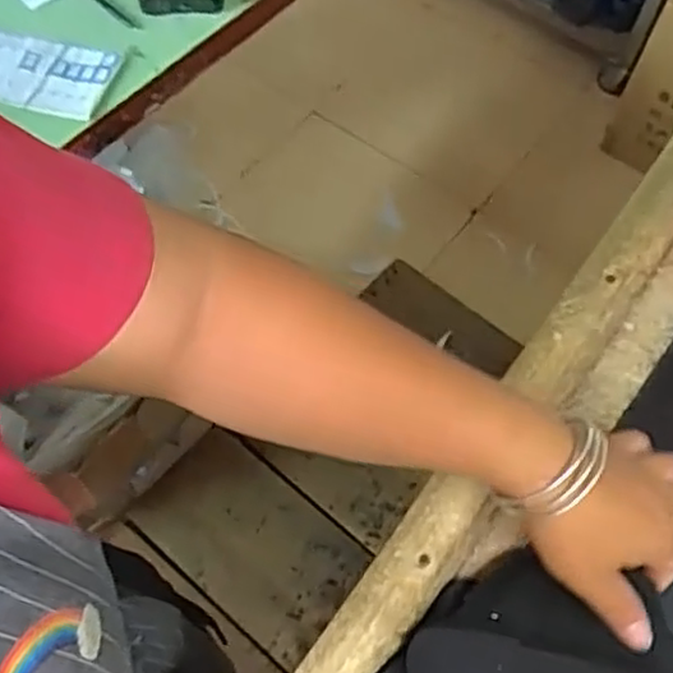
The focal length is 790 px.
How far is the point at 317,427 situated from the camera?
413 millimetres

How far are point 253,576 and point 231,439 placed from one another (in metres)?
0.245

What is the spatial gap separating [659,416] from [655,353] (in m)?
0.047

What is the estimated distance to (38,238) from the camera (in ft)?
0.900

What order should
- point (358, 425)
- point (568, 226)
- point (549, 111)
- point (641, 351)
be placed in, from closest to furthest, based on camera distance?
point (358, 425)
point (641, 351)
point (568, 226)
point (549, 111)

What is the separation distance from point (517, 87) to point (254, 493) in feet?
4.255

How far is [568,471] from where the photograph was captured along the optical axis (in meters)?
0.388

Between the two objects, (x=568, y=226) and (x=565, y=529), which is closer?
(x=565, y=529)

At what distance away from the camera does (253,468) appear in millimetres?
1415

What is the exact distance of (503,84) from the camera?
2081mm

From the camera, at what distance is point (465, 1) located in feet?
6.676

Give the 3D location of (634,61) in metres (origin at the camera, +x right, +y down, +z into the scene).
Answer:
(0.703, -0.648, 1.878)

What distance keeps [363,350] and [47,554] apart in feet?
0.600

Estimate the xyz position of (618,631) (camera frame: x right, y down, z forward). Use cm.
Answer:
(15.5, 16.2, 43.0)

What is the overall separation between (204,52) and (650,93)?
3.815 feet

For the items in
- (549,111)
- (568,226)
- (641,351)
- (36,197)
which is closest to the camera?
(36,197)

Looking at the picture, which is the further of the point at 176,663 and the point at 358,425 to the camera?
the point at 176,663

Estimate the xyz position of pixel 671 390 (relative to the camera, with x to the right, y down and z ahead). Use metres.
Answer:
(0.229, 0.037, 0.539)

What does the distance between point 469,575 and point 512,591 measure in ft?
0.116

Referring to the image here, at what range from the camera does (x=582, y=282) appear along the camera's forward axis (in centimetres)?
52.2

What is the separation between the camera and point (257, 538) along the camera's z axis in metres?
1.353

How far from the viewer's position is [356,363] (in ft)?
1.297

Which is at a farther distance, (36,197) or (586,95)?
(586,95)
